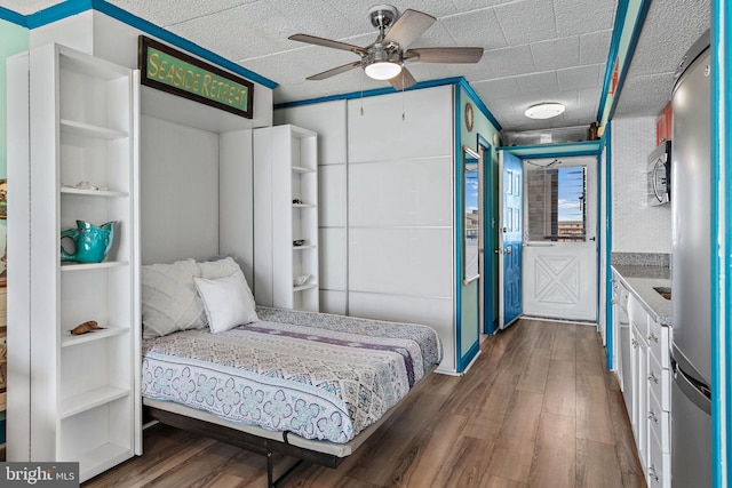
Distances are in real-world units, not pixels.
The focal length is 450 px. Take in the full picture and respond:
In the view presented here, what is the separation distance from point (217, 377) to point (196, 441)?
2.38ft

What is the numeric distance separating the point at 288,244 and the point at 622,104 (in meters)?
2.79

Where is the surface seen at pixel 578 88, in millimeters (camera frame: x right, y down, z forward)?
(1918, -1406, 4078)

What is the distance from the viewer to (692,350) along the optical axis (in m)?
1.18

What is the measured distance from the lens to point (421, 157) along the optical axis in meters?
3.97

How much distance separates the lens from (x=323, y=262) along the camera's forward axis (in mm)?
4438

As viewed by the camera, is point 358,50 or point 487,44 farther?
point 487,44

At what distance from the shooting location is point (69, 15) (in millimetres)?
2572

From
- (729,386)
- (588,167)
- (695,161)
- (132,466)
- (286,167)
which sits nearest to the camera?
(729,386)

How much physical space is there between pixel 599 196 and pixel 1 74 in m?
5.49

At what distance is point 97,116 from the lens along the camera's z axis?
8.16 ft

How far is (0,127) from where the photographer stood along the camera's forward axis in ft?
8.36

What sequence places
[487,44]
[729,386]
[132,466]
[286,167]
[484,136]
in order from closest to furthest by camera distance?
[729,386] → [132,466] → [487,44] → [286,167] → [484,136]

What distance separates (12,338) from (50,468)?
691 mm

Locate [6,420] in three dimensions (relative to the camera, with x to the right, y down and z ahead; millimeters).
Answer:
(-1965, 962, 2465)

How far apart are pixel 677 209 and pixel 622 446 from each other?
1.93 meters

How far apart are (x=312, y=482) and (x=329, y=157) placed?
290 centimetres

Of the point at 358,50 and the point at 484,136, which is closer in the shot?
the point at 358,50

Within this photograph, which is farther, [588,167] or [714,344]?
[588,167]

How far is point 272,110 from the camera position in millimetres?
4352

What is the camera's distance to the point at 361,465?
245cm

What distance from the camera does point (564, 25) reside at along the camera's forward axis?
2.83 meters

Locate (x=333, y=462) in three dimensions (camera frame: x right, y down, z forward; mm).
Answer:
(-144, 963, 1988)
